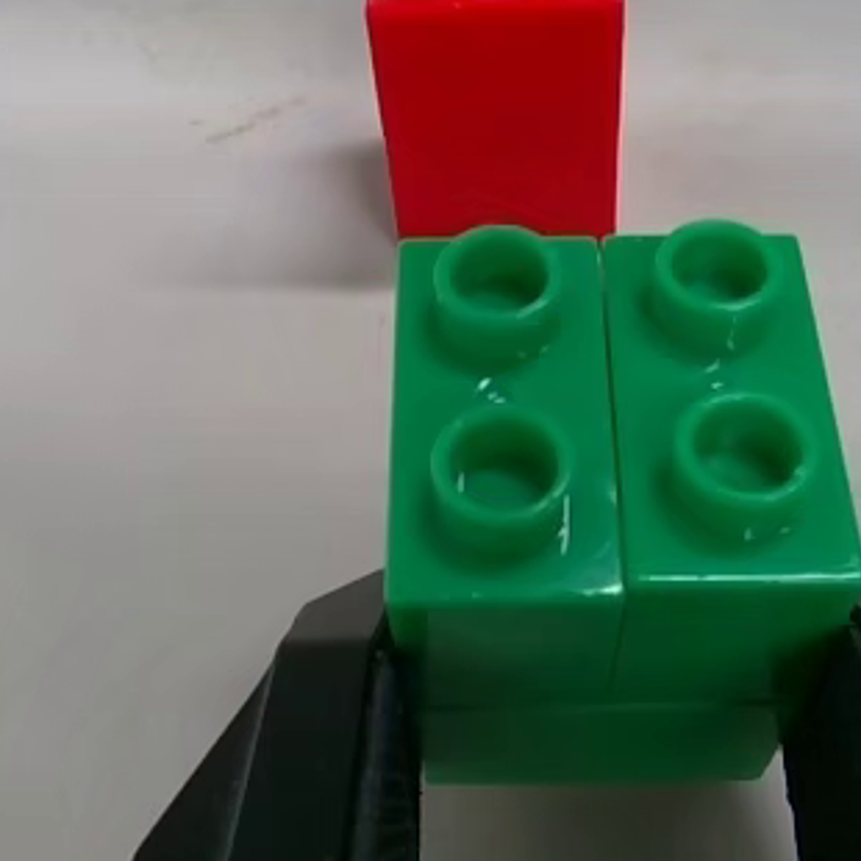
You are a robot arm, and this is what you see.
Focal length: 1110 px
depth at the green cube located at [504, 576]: 3.0 inches
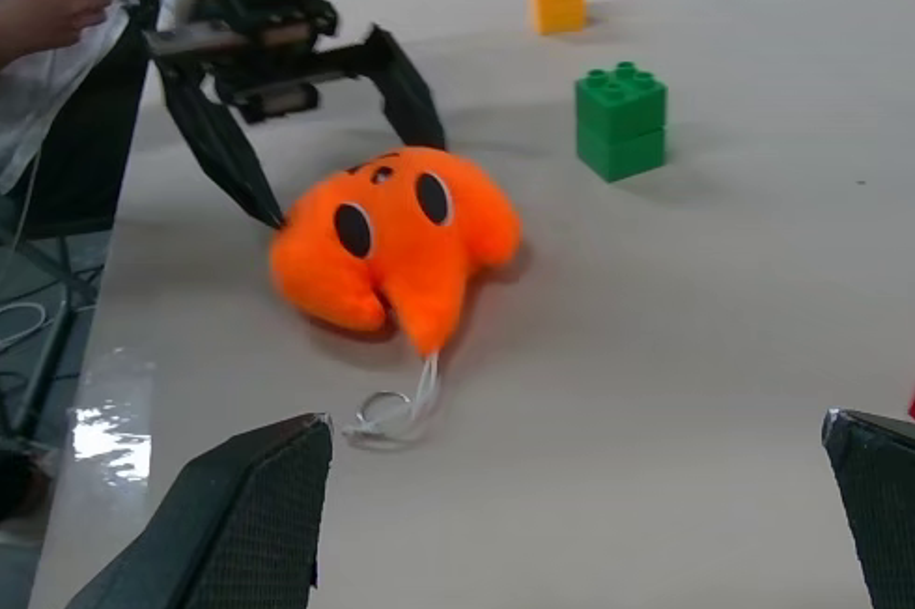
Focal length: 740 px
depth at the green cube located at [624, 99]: 12.4 inches
